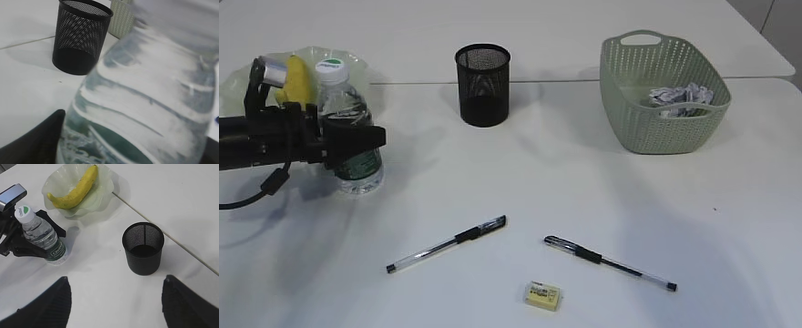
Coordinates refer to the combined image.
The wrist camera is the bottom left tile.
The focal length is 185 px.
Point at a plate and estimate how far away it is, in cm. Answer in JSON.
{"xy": [61, 185], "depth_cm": 60.5}
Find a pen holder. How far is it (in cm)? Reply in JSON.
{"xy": [143, 248], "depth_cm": 46.6}
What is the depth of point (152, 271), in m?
0.424
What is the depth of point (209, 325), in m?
0.066
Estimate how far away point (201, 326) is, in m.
0.069
